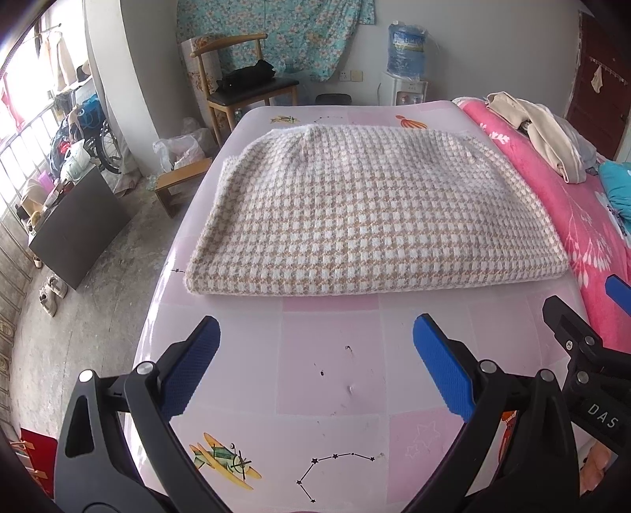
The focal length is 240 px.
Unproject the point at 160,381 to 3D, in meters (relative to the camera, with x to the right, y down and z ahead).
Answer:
(-0.054, 0.044, 0.061)

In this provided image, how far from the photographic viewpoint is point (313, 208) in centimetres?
24.9

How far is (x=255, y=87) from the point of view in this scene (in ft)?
3.098

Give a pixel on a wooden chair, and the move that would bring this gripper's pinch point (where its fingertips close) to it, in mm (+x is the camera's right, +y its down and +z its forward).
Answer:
[245,87], offset (-351, -832, 813)

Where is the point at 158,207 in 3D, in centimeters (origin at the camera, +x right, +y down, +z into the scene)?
(-85.8, -23.8, 109.0)

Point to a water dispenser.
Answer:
[406, 63]

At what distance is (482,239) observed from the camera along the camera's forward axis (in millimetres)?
208

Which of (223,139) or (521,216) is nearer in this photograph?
(521,216)

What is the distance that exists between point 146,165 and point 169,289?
1.500 meters

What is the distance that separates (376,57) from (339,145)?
1615 millimetres

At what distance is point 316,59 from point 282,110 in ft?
3.991

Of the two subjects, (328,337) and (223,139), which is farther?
(223,139)

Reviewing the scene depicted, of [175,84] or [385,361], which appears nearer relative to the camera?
[385,361]

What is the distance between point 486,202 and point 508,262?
0.076 meters

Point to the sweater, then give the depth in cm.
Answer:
(355, 213), 23.8 cm

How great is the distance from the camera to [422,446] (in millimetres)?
144

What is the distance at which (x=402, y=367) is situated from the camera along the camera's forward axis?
0.628ft

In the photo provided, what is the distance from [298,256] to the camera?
0.226 metres

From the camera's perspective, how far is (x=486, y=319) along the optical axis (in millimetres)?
207

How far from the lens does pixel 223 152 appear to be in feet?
1.420
